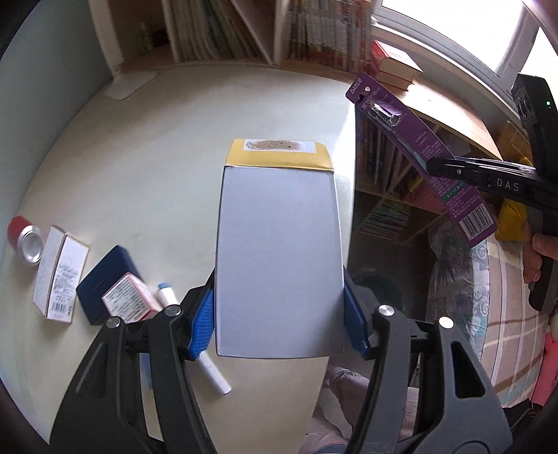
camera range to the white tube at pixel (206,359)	15.5 centimetres.
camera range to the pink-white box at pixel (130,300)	13.7 centimetres.
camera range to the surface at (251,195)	10.4 centimetres.
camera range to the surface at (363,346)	6.5 centimetres.
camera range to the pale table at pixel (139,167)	24.3 centimetres.
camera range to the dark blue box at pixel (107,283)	15.8 centimetres.
